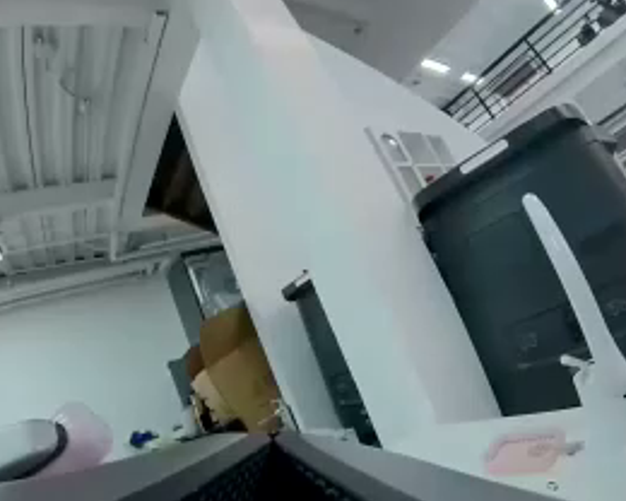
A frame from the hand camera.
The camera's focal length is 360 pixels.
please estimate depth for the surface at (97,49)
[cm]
165.1 cm
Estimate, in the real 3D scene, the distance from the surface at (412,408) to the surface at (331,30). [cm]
482.6 cm
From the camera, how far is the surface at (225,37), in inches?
42.5 in
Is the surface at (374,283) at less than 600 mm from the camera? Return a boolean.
False
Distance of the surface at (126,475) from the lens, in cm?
6.9 cm
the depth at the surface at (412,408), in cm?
79.1 cm
